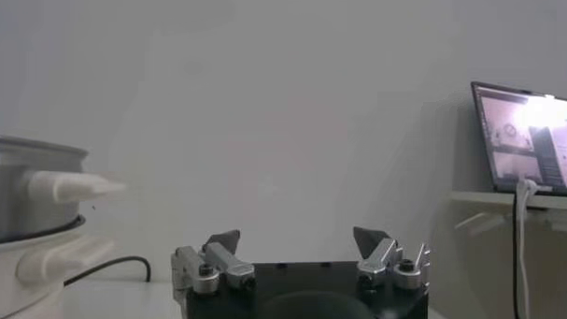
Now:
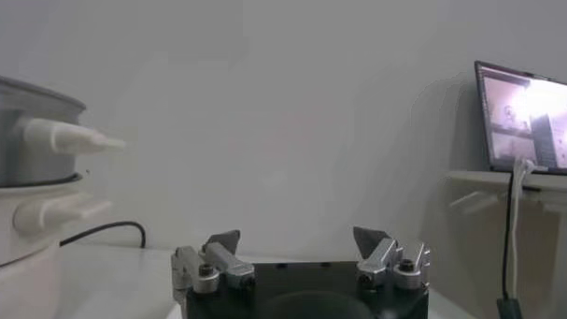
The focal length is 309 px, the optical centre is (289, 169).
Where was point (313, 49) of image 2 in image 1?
[310, 78]
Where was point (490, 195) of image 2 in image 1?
[496, 216]
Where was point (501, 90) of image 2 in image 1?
[499, 109]
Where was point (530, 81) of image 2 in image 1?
[527, 99]
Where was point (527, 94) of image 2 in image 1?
[526, 112]
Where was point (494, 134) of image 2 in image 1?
[495, 153]
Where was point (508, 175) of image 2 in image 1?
[512, 196]
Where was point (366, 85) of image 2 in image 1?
[364, 110]
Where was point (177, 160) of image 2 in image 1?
[180, 192]
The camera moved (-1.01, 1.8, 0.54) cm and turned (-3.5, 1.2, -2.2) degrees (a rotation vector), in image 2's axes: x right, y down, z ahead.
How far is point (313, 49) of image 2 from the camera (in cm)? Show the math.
Same point in image 1: (310, 78)
Lens distortion: small
Corrected for the turn = (310, 78) rotated by (3.5, -1.2, 2.2) degrees = (308, 58)
Parallax in y = 58 − 49 = 9 px, too small to triangulate
Depth ≈ 63.8 cm
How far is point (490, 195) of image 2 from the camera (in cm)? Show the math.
Same point in image 1: (496, 216)
Lens distortion: small
Corrected for the turn = (496, 216) rotated by (3.5, -1.2, 2.2) degrees = (484, 204)
Parallax in y = 204 − 195 = 9 px, too small to triangulate
Depth ≈ 61.7 cm
